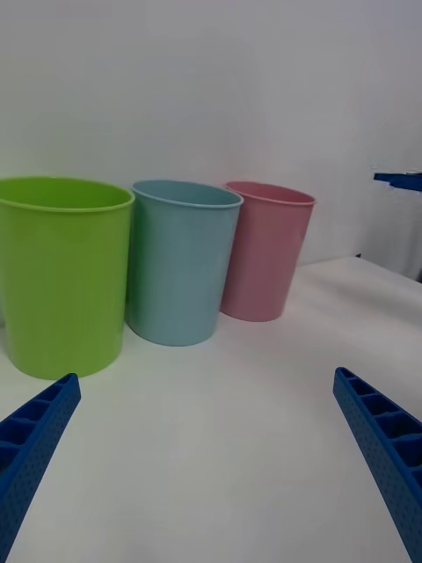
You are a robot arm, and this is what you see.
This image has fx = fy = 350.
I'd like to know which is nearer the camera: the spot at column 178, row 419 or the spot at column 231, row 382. spot at column 178, row 419
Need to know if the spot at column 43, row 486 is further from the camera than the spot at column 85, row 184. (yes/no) no
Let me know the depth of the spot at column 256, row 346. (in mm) 550
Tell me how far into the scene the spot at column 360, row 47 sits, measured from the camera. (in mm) 736
